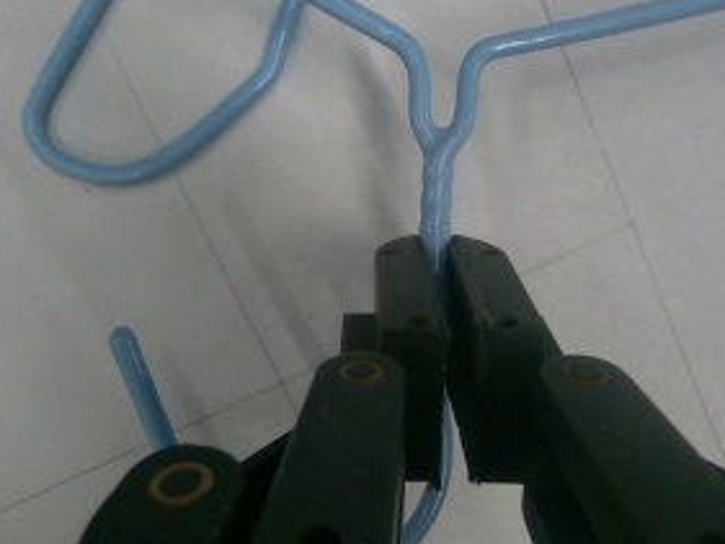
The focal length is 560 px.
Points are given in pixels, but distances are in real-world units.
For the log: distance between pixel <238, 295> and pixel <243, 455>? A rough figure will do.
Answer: 4 centimeters
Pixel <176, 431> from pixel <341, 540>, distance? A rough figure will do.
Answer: 10 centimeters
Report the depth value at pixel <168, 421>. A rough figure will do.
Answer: 14 centimeters
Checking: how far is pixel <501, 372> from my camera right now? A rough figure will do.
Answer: 7 centimeters
